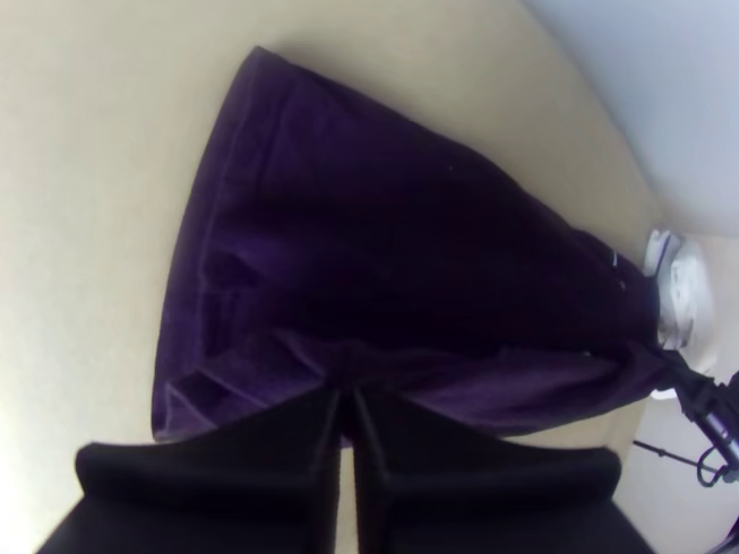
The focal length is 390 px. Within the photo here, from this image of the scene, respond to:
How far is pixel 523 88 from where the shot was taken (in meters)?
0.327

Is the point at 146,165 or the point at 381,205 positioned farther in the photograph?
the point at 381,205

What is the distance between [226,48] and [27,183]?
13.2cm

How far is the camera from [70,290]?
0.507 feet

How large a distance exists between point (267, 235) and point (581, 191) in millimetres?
367

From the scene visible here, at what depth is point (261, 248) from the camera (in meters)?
0.196

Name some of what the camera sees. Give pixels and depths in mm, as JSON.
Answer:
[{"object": "t-shirt", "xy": [374, 225], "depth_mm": 230}]

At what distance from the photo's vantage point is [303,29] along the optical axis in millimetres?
208

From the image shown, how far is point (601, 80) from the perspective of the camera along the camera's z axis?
0.571 m

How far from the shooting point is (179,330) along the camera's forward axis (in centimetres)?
18.5

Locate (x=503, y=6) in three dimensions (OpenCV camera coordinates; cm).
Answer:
(13.9, -27.3, 30.8)

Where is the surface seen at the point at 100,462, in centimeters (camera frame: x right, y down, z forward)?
(-3.3, 2.3, 3.5)

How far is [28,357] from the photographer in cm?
14.2

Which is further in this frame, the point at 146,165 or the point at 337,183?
the point at 337,183

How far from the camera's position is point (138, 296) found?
0.576 ft

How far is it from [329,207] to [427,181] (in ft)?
0.226

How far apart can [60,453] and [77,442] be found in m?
0.015
